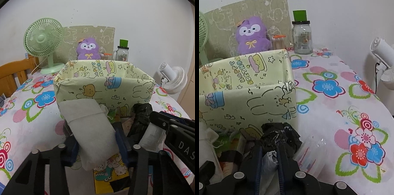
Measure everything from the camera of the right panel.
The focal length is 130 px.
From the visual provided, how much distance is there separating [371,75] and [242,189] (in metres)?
0.957

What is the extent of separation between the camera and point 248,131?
0.587ft

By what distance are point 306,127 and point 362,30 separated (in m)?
0.714

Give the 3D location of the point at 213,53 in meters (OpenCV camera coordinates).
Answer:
(-0.428, -0.256, 0.592)

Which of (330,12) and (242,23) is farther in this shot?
(330,12)

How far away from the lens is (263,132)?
167mm

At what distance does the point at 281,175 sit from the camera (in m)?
0.076

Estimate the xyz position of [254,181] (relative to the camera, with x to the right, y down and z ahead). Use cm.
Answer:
(-2.3, 5.0, 6.5)

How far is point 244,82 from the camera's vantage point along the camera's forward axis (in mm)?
288

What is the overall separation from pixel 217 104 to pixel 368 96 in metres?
0.317

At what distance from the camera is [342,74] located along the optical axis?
387 mm

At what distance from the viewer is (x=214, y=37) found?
1.780 feet

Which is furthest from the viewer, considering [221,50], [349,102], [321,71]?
[221,50]

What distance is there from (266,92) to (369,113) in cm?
21.6

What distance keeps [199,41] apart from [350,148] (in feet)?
1.856

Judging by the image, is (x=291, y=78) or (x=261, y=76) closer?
(x=291, y=78)

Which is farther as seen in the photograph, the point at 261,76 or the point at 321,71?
the point at 321,71

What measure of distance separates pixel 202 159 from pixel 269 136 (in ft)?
0.273

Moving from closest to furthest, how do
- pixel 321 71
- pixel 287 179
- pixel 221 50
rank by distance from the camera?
pixel 287 179
pixel 321 71
pixel 221 50

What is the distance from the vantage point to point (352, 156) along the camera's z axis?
174 millimetres

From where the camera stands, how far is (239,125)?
17.0 centimetres

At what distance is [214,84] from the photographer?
0.280 metres

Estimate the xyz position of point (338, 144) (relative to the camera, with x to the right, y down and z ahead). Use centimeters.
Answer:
(6.8, 7.0, 19.3)
